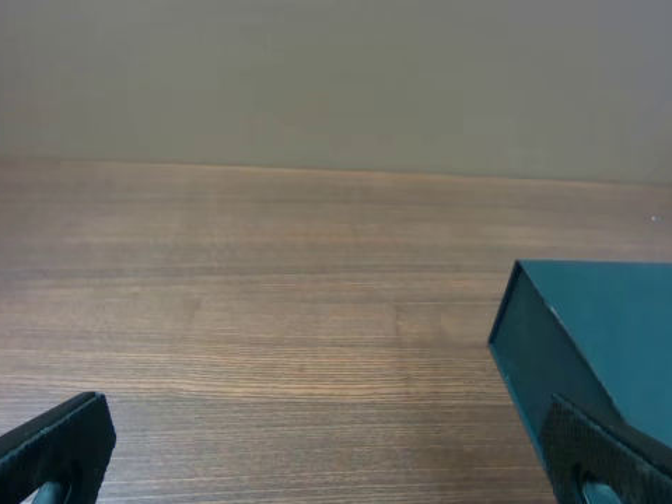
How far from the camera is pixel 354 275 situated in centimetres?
42.3

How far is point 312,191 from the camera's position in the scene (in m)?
0.563

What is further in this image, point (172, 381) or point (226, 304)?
point (226, 304)

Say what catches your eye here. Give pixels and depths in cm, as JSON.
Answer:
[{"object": "plain beige wall", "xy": [329, 70], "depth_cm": 55.3}]

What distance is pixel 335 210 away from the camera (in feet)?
1.722

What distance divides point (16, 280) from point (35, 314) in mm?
56

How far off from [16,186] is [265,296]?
0.361 meters

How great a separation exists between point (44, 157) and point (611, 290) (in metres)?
0.658

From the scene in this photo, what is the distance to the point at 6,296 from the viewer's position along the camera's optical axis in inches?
14.38

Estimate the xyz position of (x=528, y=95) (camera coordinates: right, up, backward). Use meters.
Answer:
(0.246, 0.200, -0.582)

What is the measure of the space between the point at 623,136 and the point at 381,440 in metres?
0.567

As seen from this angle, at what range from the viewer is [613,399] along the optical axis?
218 mm

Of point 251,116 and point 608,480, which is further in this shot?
point 251,116

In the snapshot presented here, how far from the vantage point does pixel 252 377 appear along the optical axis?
0.315 m

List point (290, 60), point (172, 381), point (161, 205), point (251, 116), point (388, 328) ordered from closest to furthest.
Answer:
point (172, 381), point (388, 328), point (161, 205), point (290, 60), point (251, 116)

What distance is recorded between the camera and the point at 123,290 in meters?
0.382

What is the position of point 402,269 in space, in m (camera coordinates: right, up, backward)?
(0.063, -0.017, -0.437)

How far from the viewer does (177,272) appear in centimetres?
40.8
